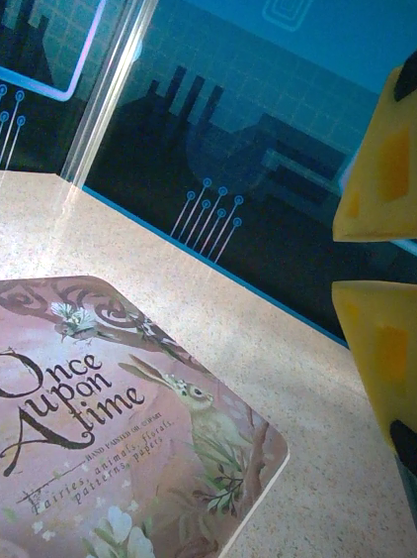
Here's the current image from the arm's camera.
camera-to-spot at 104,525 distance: 130 mm
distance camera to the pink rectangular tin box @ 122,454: 158 mm
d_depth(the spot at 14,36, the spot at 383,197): 487 mm
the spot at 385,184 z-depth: 70 mm
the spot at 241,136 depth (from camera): 734 mm
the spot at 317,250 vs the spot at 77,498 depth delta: 602 mm
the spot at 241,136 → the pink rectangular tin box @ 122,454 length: 680 mm
